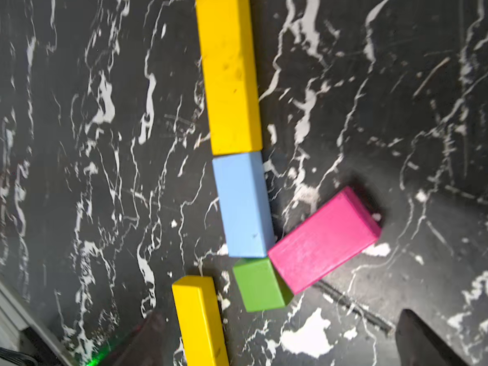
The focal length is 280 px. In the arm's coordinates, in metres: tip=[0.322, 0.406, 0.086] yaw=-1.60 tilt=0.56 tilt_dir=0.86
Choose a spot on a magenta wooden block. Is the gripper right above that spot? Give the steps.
Magenta wooden block: at (324, 238)
Where the gripper would land: (331, 258)
Error right in the picture ≈ -0.004 m
Error up in the picture ≈ 0.009 m
Picture right, in the arm's axes = (cos(yaw), sin(yaw)) = (cos(-1.60), sin(-1.60)) = (-0.029, -1.000)
Picture up, in the arm's axes = (-sin(yaw), cos(yaw)) = (1.000, -0.029)
Move = error right × picture right + error up × picture up = -0.004 × (-0.029, -1.000) + 0.009 × (1.000, -0.029) = (0.009, 0.004) m
Target = tip + move = (0.322, 0.406) + (0.009, 0.004) = (0.331, 0.410) m
Length of the move = √(0.009² + 0.004²) = 0.010 m
Lined up (within 0.02 m)? 0.010 < 0.02, so yes
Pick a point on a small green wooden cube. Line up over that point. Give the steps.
Small green wooden cube: at (259, 285)
Where the gripper would land: (331, 258)
Error right in the picture ≈ -0.044 m
Error up in the picture ≈ -0.025 m
Picture right, in the arm's axes = (cos(yaw), sin(yaw)) = (cos(-1.60), sin(-1.60)) = (-0.029, -1.000)
Picture up, in the arm's axes = (-sin(yaw), cos(yaw)) = (1.000, -0.029)
Move = error right × picture right + error up × picture up = -0.044 × (-0.029, -1.000) + (-0.025) × (1.000, -0.029) = (-0.024, 0.045) m
Target = tip + move = (0.322, 0.406) + (-0.024, 0.045) = (0.298, 0.451) m
Length of the move = √((-0.024)² + 0.045²) = 0.051 m
Lined up to begin with (within 0.02 m)? 0.051 ≥ 0.02, so no
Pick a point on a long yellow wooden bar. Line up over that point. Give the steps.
Long yellow wooden bar: at (227, 66)
Where the gripper would land: (331, 258)
Error right in the picture ≈ -0.064 m
Error up in the picture ≈ 0.096 m
Picture right, in the arm's axes = (cos(yaw), sin(yaw)) = (cos(-1.60), sin(-1.60)) = (-0.029, -1.000)
Picture up, in the arm's axes = (-sin(yaw), cos(yaw)) = (1.000, -0.029)
Move = error right × picture right + error up × picture up = -0.064 × (-0.029, -1.000) + 0.096 × (1.000, -0.029) = (0.098, 0.061) m
Target = tip + move = (0.322, 0.406) + (0.098, 0.061) = (0.420, 0.467) m
Length of the move = √(0.098² + 0.061²) = 0.115 m
Lined up to begin with (within 0.02 m)? 0.115 ≥ 0.02, so no
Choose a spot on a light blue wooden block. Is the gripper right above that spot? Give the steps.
Light blue wooden block: at (242, 206)
Where the gripper would land: (331, 258)
Error right in the picture ≈ -0.056 m
Error up in the picture ≈ 0.019 m
Picture right, in the arm's axes = (cos(yaw), sin(yaw)) = (cos(-1.60), sin(-1.60)) = (-0.029, -1.000)
Picture up, in the arm's axes = (-sin(yaw), cos(yaw)) = (1.000, -0.029)
Move = error right × picture right + error up × picture up = -0.056 × (-0.029, -1.000) + 0.019 × (1.000, -0.029) = (0.021, 0.055) m
Target = tip + move = (0.322, 0.406) + (0.021, 0.055) = (0.343, 0.461) m
Length of the move = √(0.021² + 0.055²) = 0.059 m
Lined up (within 0.02 m)? 0.059 ≥ 0.02, so no
